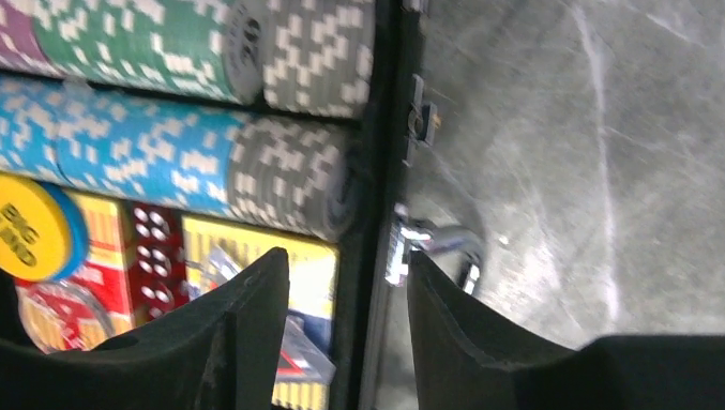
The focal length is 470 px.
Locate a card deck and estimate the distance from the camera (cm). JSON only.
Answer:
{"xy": [314, 271], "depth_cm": 18.2}

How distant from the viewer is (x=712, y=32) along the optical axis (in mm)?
145

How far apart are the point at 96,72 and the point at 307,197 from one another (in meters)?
0.084

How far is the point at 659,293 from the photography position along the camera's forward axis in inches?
7.18

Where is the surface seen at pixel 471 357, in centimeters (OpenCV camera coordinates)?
(1.5, 2.1, 6.5)

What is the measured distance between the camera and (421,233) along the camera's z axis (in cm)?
16.1

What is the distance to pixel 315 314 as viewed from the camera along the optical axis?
19.1 centimetres

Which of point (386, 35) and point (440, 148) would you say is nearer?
point (386, 35)

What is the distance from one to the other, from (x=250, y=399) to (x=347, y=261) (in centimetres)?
7.5

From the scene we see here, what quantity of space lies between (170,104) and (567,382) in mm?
161

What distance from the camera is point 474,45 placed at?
16.3 centimetres

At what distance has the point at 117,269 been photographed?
0.210 meters

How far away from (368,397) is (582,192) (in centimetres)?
11.9

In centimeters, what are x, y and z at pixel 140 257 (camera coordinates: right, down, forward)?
(-9.8, 2.3, 20.4)

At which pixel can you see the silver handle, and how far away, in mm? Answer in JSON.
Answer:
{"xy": [438, 243], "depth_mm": 168}

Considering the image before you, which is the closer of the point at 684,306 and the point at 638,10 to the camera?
the point at 638,10

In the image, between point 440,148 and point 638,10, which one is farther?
point 440,148

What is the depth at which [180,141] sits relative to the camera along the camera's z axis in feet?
0.513

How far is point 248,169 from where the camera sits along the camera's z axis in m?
0.152
